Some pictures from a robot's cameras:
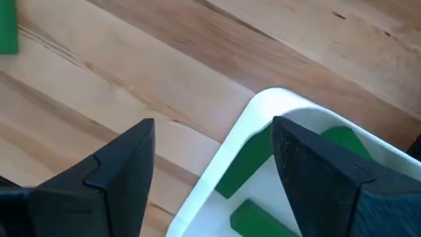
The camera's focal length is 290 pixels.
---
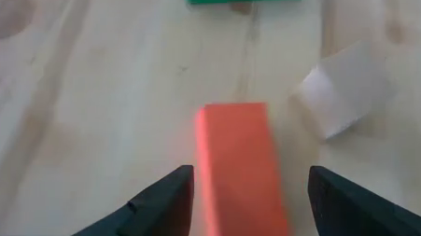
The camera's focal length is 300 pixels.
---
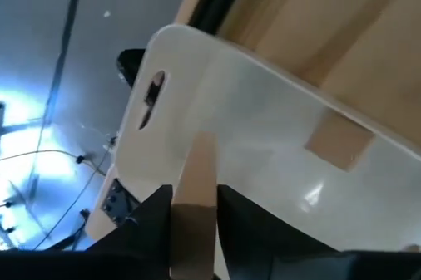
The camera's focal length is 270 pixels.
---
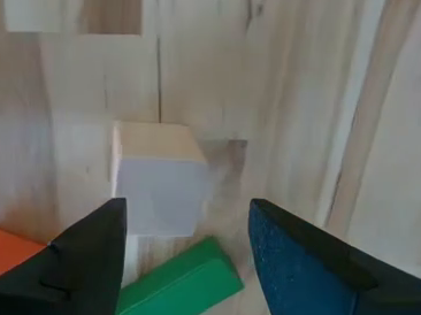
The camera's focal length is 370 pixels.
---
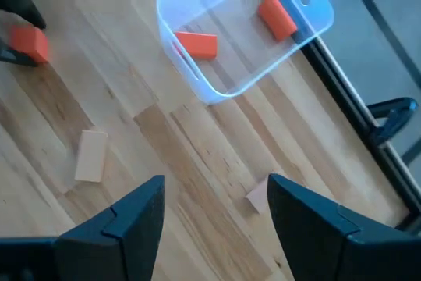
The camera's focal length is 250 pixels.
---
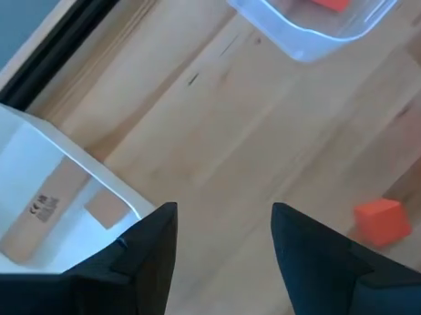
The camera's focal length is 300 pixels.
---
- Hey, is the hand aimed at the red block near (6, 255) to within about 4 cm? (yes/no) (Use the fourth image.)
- no
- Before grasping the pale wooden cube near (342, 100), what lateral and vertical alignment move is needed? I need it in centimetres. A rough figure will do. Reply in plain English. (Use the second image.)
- Needs 4 cm to the right and 2 cm up to point at the pale wooden cube near (342, 100).
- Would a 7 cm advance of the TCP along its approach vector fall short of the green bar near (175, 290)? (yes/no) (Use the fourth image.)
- no
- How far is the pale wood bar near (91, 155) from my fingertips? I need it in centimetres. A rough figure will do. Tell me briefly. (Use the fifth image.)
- roughly 25 cm
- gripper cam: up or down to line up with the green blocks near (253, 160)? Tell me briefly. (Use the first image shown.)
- Go down to aim at the green blocks near (253, 160).
